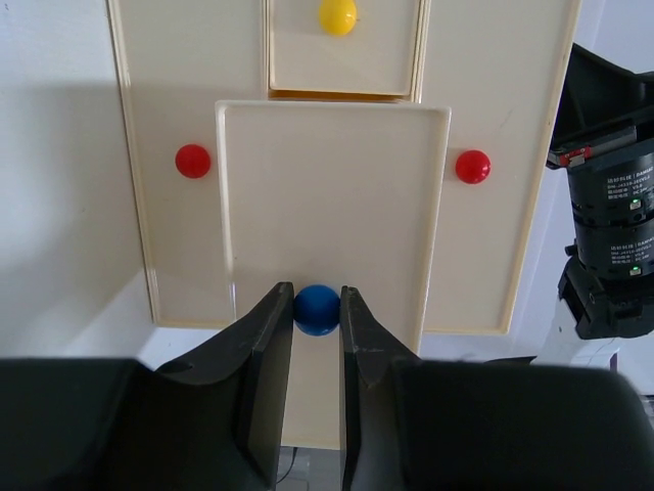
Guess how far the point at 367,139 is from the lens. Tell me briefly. Close to 135 mm.
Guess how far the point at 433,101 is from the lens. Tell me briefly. Close to 221 mm.
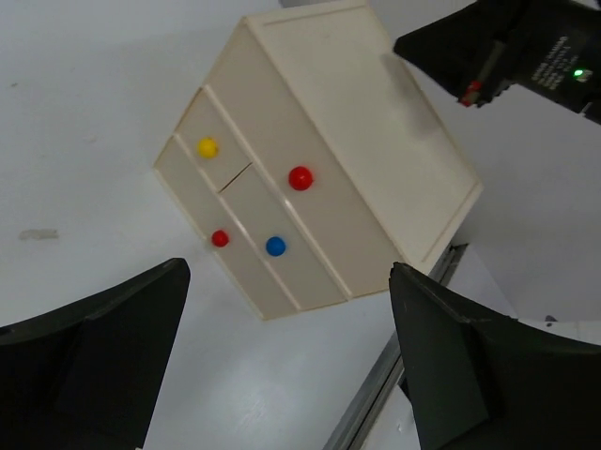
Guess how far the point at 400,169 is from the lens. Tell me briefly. Close to 308 mm.
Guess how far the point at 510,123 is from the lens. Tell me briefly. Close to 632 mm.
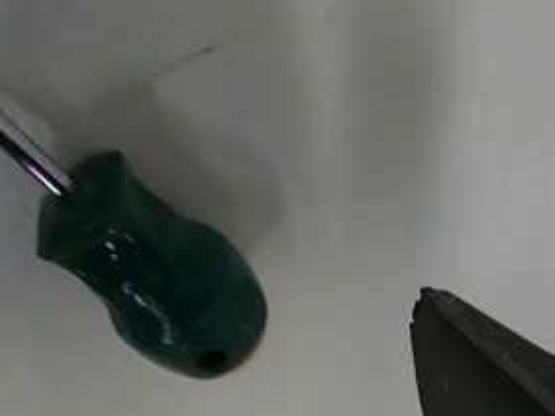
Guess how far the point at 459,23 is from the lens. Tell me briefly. Close to 179 mm.
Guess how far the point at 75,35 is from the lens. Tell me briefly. Close to 155 mm.
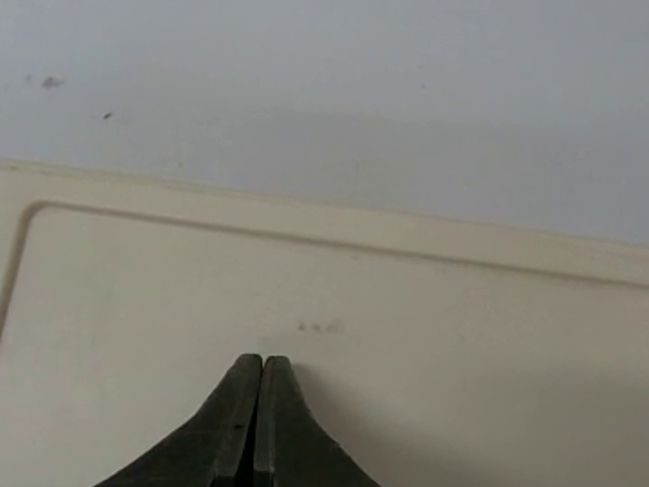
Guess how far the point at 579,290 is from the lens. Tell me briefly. Close to 158 mm.
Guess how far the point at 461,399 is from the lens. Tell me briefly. Close to 151 mm.
